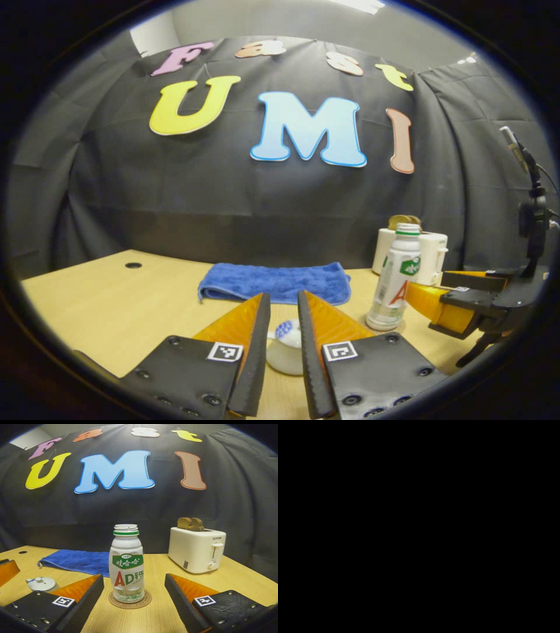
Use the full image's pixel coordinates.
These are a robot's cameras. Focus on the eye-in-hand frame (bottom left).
The breadth of the white bottle at x=126, y=567 is about 2.3 inches.
Of the white toaster at x=196, y=548 and the round coaster at x=130, y=605, the camera is farther from the white toaster.
